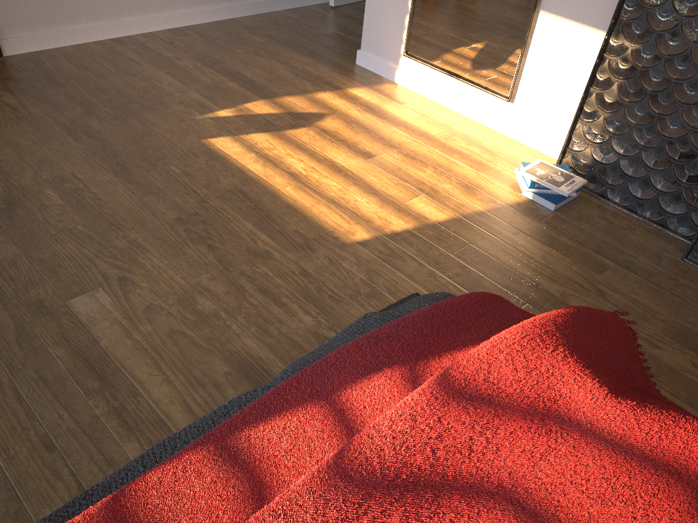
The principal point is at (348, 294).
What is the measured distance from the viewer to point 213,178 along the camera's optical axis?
93.4 inches

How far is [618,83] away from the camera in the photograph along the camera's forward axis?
7.65ft

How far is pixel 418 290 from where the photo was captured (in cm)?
197

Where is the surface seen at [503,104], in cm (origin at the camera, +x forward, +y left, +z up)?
(288, -74, 91)

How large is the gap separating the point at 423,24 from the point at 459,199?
113 centimetres

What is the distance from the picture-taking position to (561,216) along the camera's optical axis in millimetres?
2403

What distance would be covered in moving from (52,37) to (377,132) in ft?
6.03

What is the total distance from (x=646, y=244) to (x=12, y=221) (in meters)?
2.29

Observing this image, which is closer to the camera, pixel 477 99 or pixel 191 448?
pixel 191 448

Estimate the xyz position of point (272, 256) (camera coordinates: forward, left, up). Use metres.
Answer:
(2.03, 0.26, 0.13)

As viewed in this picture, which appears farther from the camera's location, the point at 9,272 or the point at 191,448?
the point at 9,272

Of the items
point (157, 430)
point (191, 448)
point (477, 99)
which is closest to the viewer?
point (191, 448)

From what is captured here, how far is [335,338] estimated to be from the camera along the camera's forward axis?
1277 millimetres

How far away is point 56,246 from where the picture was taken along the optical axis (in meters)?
1.97

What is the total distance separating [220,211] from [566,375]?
1584 mm

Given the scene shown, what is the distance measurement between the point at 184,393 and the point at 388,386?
806mm

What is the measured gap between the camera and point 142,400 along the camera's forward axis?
1535 mm

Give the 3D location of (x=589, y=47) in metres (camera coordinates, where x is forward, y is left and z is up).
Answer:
(2.48, -0.99, 1.02)

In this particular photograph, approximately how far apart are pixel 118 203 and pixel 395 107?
4.94 feet

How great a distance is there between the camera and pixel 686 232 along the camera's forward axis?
2349 millimetres

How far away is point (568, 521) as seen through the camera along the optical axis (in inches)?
29.6

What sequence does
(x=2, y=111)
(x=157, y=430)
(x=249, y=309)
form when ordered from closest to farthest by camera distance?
(x=157, y=430)
(x=249, y=309)
(x=2, y=111)

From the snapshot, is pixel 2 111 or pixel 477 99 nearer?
pixel 2 111
